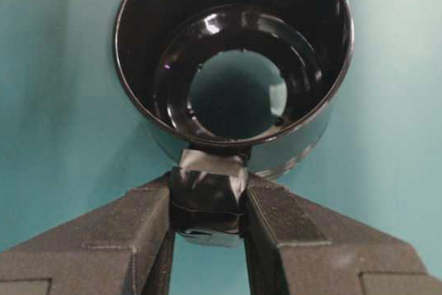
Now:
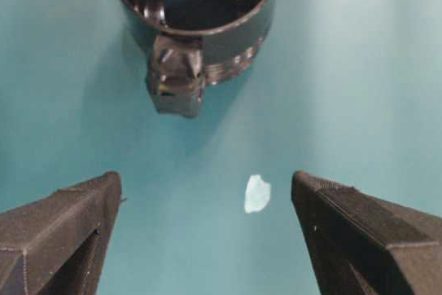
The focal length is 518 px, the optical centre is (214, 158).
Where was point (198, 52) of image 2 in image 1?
[241, 172]
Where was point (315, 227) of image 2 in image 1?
on the gripper
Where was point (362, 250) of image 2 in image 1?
on the gripper
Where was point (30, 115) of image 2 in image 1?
[24, 227]
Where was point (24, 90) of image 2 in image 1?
[16, 194]
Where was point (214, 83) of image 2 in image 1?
hidden
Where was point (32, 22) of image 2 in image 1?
[28, 106]
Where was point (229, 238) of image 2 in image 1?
out of view
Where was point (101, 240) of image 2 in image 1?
on the gripper
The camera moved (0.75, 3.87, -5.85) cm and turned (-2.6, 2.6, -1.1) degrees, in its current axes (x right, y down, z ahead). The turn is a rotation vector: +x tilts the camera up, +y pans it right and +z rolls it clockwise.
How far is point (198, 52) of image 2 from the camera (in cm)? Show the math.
Match in image 1: (241, 172)
Lens distortion: small
With the camera's turn undone = (241, 172) rotated by (2.6, -2.6, 1.1) degrees = (217, 149)
Parallax in y = 149 − 52 = 97 px
Pixels from centre = 149 − 158 = -9 px
Depth = (focal length × move down − pixels from centre × move ahead) / parallax = (518 × 3.87 − (-9) × (-5.85)) / 97 = (2004.66 − 52.65) / 97 = 1952.01 / 97 = 20.1 cm
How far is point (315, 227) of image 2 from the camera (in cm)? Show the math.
Match in image 1: it moves with the camera, so can't triangulate
Depth ≈ 14.6 cm
